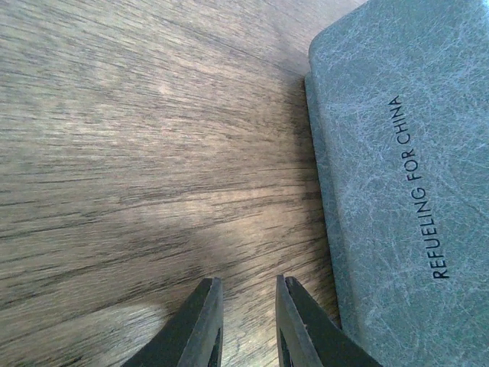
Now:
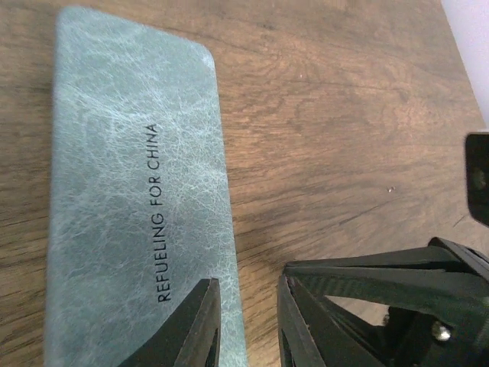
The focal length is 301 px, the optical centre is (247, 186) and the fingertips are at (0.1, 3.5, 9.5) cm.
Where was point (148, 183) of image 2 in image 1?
[401, 159]
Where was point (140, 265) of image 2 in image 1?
[407, 241]
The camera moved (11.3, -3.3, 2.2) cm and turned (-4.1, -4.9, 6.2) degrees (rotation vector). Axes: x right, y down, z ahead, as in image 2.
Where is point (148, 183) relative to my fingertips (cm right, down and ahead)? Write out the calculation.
Match in image 1: (401, 159)
Lens distortion: small
Corrected for the turn = (401, 159) rotated by (4.1, 4.9, -6.2) degrees = (432, 116)
Parallax in x = 432 − 148 = 284 px
Pixels from centre = 432 − 247 = 185 px
Depth = (focal length × move right − pixels from centre × move ahead) / parallax = (301 × 11.3 − 185 × 2.2) / 284 = (3401.3 − 407) / 284 = 2994.3 / 284 = 10.5 cm
Right of the camera = (x − centre x) × depth / focal length = (148 − 247) × 10.5 / 301 = -3.5 cm
Down from the camera = (y − centre y) × depth / focal length = (183 − 186) × 10.5 / 301 = -0.1 cm
Offset = (right, down, depth) − fingertips = (-3.5, -0.1, 10.5) − (0.1, 3.5, 9.5) = (-3.6, -3.6, 1.0) cm
Is that point where the fingertips would close? no
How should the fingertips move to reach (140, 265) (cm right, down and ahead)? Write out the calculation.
Match in image 1: (407, 241)
Lens distortion: small
Corrected for the turn = (407, 241) rotated by (4.1, 4.9, -6.2) degrees = (444, 202)
Parallax in x = 444 − 140 = 304 px
Pixels from centre = 444 − 247 = 197 px
Depth = (focal length × move right − pixels from centre × move ahead) / parallax = (301 × 11.3 − 197 × 2.2) / 304 = (3401.3 − 433.4) / 304 = 2967.9 / 304 = 9.8 cm
Right of the camera = (x − centre x) × depth / focal length = (140 − 247) × 9.8 / 301 = -3.5 cm
Down from the camera = (y − centre y) × depth / focal length = (265 − 186) × 9.8 / 301 = 2.6 cm
Offset = (right, down, depth) − fingertips = (-3.5, 2.6, 9.8) − (0.1, 3.5, 9.5) = (-3.6, -0.9, 0.3) cm
Is that point where the fingertips would close? maybe
